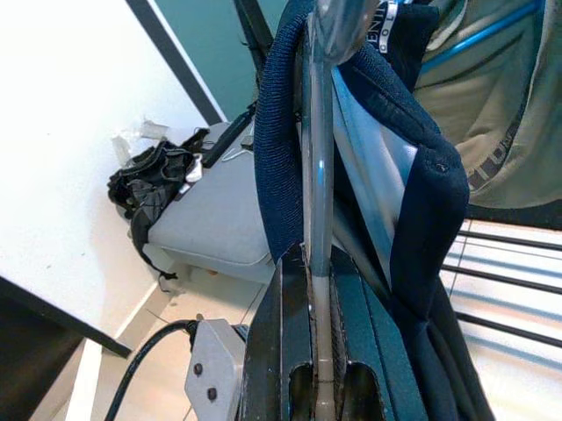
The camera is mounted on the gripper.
Q1. When you look at this photo, can you tell me which of the two, point [484, 294] or point [385, 324], is positioned farther away from the camera that took it?
A) point [484, 294] B) point [385, 324]
A1. A)

Q2. Between point [333, 368] and point [284, 211], how much farther out is the latter?
A) 2.4cm B) 4.8cm C) 9.4cm
A2. B)

Q3. Could you estimate how far point [298, 209] is from the camera?
A) 22.2cm B) 3.2cm C) 6.2cm D) 11.7cm
A3. D)

Q4. Looking at this photo, what's the depth of point [450, 214]?
A) 10.9cm B) 5.7cm
A4. A)

Q5. What's the depth of point [395, 160] in this frame?
A) 22.3cm B) 11.4cm C) 43.5cm
A5. B)

Q6. Q: distance between point [395, 160] and point [333, 368]?
A) 3.4cm B) 6.9cm
A6. B)

